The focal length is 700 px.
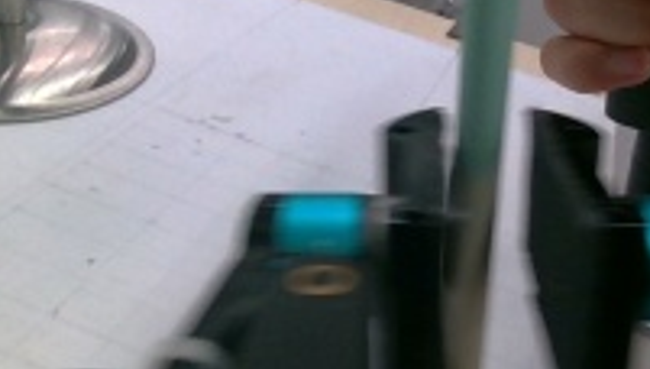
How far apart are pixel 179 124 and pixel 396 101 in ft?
0.432

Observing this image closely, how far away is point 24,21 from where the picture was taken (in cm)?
40.0

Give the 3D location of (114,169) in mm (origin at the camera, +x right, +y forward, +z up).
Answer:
(-94, 333, 7)

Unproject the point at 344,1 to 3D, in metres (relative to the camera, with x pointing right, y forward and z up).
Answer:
(0.017, 0.565, 0.149)

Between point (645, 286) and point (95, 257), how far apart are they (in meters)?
0.247

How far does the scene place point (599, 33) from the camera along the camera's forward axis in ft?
0.668

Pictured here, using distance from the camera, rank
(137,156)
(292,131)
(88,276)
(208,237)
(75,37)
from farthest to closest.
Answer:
(75,37) → (292,131) → (137,156) → (208,237) → (88,276)

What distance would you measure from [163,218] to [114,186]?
0.030 m

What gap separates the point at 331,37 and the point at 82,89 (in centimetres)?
17.7

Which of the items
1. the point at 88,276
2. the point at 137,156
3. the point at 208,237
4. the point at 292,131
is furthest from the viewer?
the point at 292,131

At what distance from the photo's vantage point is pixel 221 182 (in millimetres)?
337

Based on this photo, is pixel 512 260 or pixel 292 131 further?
pixel 292 131

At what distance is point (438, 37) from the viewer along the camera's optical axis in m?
0.536

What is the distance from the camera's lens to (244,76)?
422mm

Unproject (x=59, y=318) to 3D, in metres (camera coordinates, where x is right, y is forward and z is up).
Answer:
(-0.091, 0.261, -0.046)

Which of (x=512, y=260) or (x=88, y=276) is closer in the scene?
(x=88, y=276)

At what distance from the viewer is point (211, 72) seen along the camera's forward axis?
1.382ft

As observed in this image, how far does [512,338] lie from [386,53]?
0.822 feet

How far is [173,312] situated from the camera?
10.64 inches

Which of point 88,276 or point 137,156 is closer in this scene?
point 88,276

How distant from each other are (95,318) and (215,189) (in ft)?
0.287

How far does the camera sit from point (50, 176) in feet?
1.059

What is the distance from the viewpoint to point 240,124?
1.242 feet
